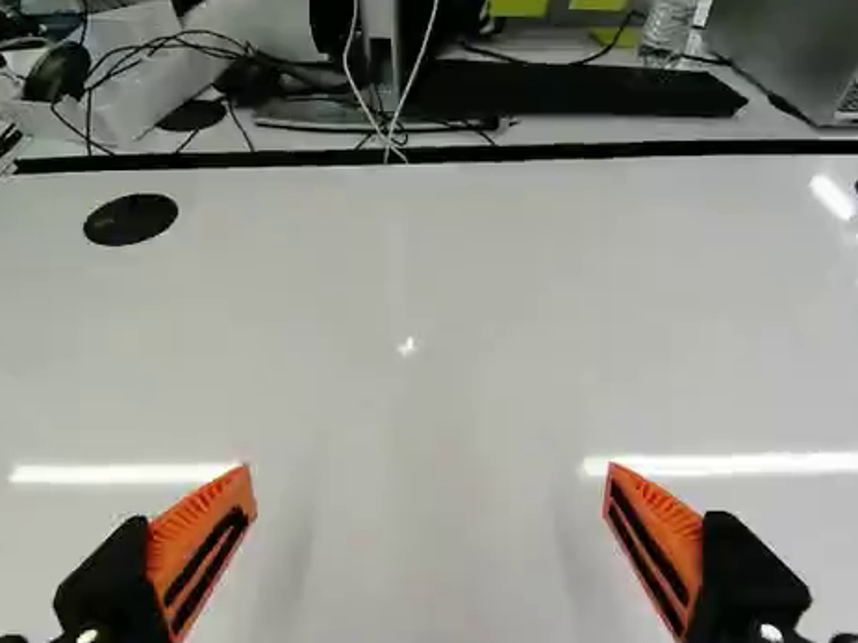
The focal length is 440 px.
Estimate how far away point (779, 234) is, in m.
0.435
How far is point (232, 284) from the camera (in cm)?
38.7
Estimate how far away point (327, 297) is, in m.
0.378
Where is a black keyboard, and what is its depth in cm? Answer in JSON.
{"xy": [456, 89], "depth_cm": 55.7}
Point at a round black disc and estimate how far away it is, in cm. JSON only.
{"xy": [132, 219], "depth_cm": 44.3}
